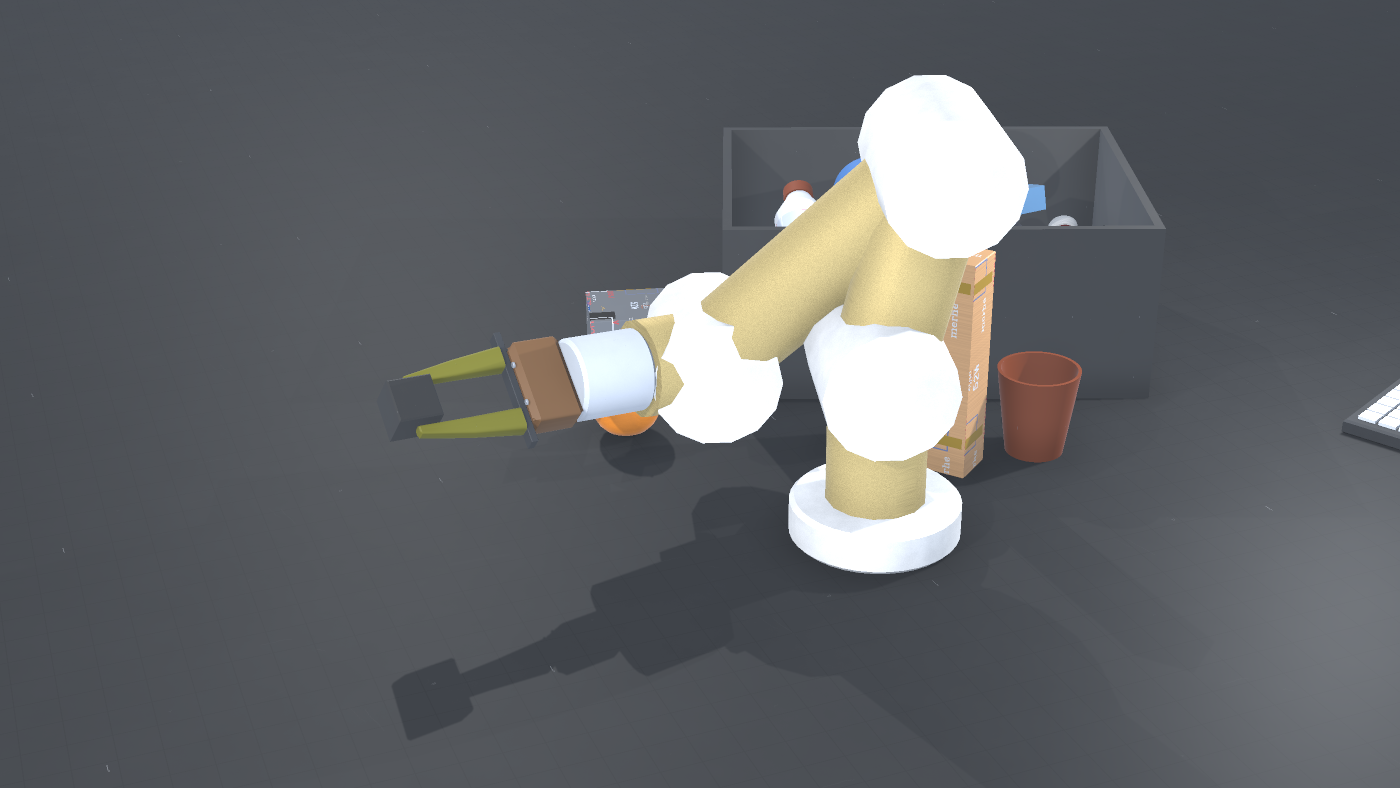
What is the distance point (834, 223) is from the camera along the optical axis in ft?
4.854

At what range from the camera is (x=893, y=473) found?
1.523 m

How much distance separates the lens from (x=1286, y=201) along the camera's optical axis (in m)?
2.296

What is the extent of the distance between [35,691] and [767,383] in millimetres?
611

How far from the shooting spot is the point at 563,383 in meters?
1.553

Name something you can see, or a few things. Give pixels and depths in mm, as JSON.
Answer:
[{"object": "cup", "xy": [1037, 403], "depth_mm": 1668}]

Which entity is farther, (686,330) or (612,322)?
(612,322)

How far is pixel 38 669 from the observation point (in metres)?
1.419

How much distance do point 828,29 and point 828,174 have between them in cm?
103.8

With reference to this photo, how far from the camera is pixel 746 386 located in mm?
1585

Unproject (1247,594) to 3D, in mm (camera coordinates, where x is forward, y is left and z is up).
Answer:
(1501, -425, -156)

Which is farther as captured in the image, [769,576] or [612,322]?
[612,322]

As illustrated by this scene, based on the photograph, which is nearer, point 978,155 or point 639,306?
point 978,155

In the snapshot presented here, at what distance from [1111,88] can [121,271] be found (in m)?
1.383

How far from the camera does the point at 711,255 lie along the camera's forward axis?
215.2cm

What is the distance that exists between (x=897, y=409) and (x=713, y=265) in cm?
67.8

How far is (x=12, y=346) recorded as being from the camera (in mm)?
1942

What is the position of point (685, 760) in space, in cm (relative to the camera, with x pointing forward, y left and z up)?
(131.3, 1.0, -24.9)
